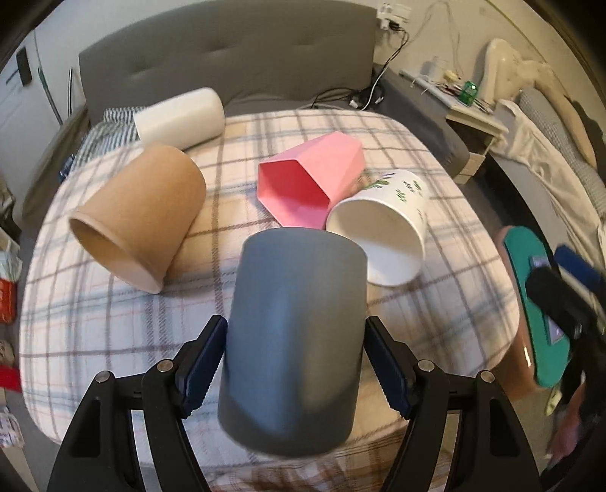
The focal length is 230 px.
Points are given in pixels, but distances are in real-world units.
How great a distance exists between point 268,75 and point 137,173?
30.96 inches

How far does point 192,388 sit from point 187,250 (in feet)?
0.441

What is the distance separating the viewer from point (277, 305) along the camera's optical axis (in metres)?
0.088

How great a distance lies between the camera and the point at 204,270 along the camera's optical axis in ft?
0.565

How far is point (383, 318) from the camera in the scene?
0.532ft

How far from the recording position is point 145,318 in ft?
0.488

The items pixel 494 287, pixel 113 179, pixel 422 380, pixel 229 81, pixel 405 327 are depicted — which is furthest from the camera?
pixel 229 81

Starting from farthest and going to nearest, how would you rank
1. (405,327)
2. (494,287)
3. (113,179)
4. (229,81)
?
(229,81)
(494,287)
(405,327)
(113,179)

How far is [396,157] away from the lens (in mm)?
263

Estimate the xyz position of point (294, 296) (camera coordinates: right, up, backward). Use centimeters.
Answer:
(0.0, -1.4, -8.9)

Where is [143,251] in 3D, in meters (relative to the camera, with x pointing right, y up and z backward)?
(-0.087, 0.004, -0.114)

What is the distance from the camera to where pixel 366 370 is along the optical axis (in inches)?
5.63

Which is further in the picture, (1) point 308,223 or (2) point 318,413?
(1) point 308,223

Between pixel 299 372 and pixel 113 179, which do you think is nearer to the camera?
pixel 299 372

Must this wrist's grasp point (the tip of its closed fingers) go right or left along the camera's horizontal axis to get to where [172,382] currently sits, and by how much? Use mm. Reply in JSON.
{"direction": "left", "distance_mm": 44}

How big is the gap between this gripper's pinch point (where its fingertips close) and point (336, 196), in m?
0.084

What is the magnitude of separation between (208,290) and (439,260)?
8.05 inches

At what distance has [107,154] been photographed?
248 millimetres

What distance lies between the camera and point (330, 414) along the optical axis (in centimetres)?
7.8

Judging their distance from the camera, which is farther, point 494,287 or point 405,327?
point 494,287

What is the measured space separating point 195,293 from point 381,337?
0.132 m

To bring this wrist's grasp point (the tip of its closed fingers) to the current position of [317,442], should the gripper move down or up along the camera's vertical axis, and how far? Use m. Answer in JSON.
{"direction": "down", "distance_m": 0.038}

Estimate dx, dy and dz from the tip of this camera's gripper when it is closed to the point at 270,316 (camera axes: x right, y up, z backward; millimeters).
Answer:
(-9, 13, 43)

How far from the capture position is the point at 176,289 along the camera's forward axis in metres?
0.163

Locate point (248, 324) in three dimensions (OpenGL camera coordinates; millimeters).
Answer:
(-19, -26, -90)

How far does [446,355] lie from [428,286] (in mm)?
62

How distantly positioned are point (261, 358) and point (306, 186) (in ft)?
0.442
